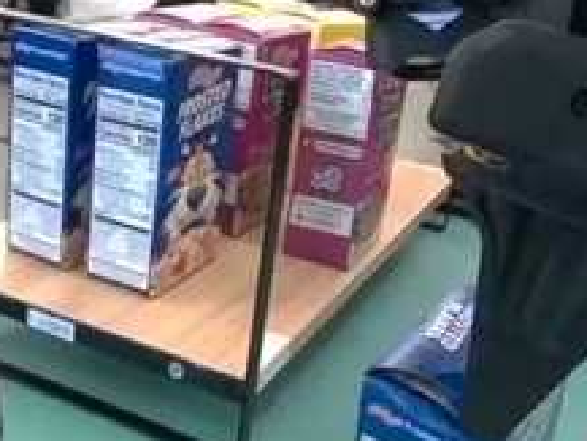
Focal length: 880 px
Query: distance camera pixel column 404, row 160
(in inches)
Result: 28.4 in
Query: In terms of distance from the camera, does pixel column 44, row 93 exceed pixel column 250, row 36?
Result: no
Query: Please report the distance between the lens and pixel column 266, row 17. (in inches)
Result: 21.5 in
